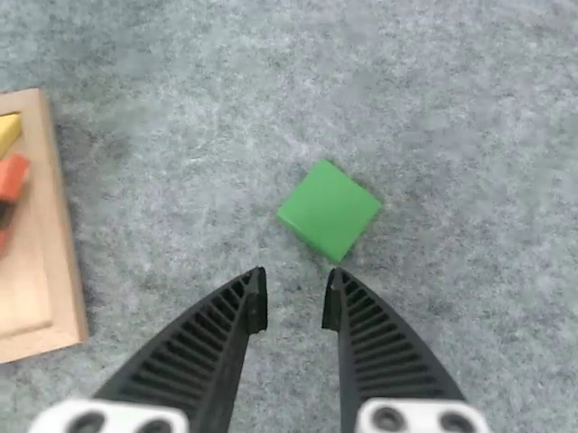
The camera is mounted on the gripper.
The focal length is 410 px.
width of the green square at (327, 209)? Measure in cm. Just the number. 3.6
Looking at this photo, what's the depth of the green square at (327, 209)? Measure in cm. Just the number. 18.7
